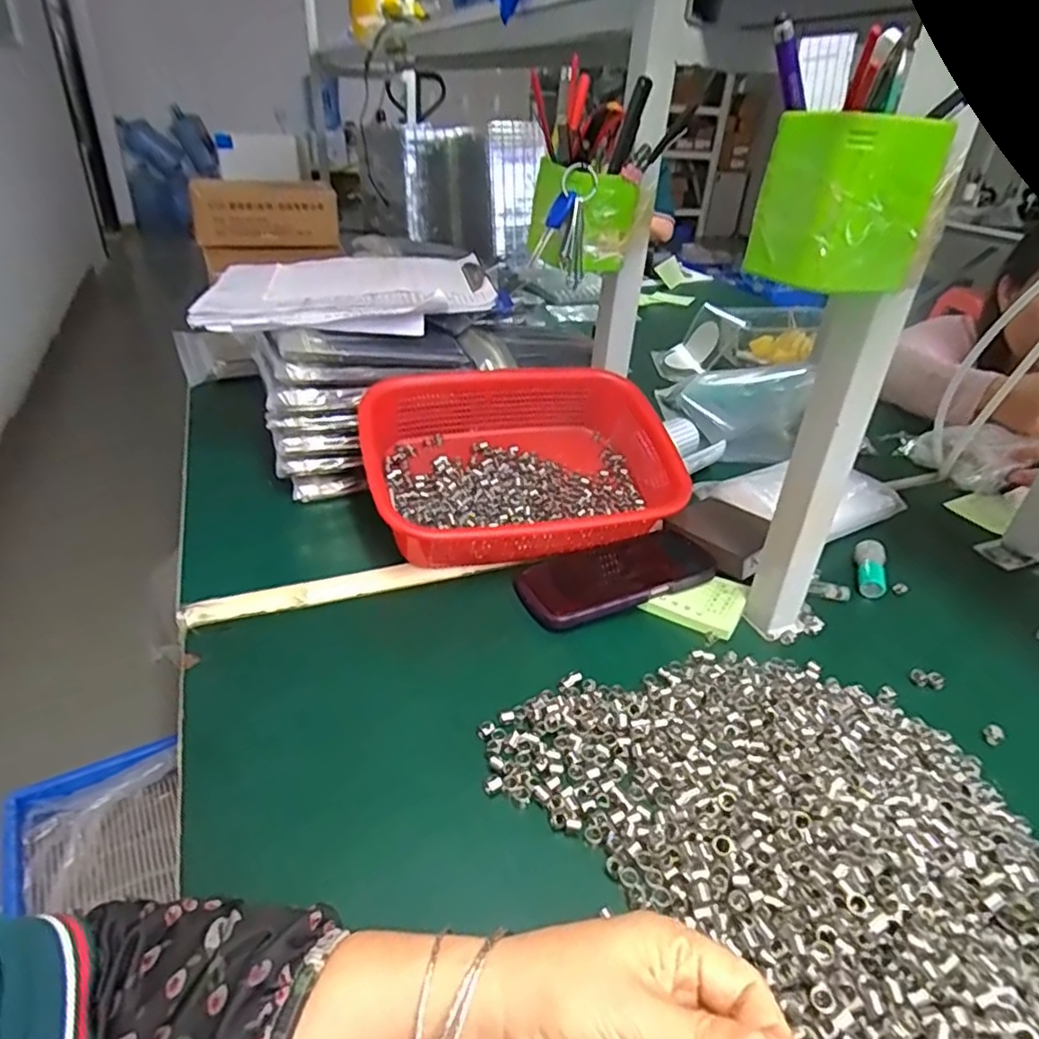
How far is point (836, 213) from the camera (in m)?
0.32
